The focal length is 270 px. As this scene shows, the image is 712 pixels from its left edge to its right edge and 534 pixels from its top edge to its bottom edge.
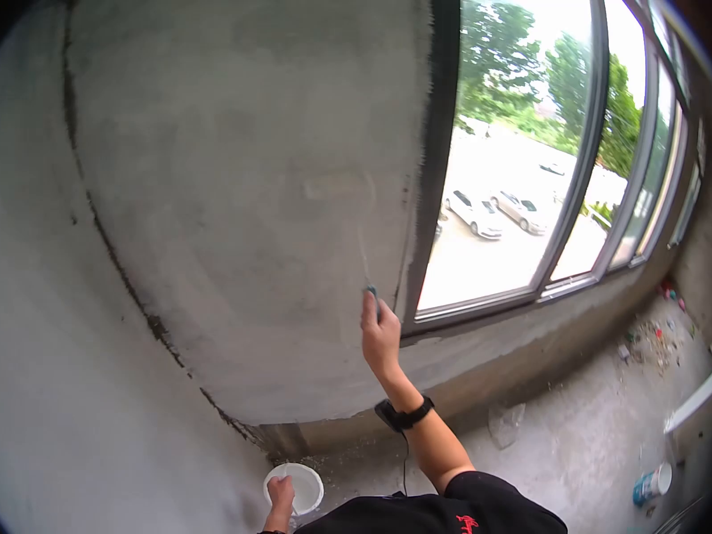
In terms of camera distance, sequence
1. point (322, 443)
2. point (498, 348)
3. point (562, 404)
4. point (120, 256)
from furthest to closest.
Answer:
point (562, 404) → point (322, 443) → point (498, 348) → point (120, 256)

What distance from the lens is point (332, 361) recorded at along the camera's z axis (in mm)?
714

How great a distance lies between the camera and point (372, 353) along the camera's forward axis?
16.41 inches

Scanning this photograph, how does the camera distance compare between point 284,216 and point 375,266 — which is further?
point 375,266

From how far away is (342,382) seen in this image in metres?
0.80

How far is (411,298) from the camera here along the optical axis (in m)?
0.64

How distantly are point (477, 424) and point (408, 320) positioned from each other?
138.5cm

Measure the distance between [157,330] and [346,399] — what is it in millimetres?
658

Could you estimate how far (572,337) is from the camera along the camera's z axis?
137.7 centimetres

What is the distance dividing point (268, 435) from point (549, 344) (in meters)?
1.55

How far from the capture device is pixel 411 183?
0.44m

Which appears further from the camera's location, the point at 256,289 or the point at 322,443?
the point at 322,443

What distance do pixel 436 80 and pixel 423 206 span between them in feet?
0.76

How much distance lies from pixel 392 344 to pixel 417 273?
0.682ft

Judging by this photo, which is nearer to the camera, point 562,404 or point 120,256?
point 120,256

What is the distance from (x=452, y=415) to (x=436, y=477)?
1.29 m

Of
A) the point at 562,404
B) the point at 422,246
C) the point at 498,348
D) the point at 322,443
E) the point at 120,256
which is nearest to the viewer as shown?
the point at 120,256

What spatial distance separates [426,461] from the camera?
0.38m

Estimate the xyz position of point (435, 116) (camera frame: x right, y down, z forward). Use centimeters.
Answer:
(13.0, -24.3, 38.0)

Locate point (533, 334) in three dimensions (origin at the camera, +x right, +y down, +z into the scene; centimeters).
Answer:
(83.7, 30.0, 106.3)

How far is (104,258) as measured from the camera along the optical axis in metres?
0.32

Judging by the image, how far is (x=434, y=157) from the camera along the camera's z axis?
42.6cm

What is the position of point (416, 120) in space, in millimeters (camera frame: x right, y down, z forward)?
(95, -229, 375)
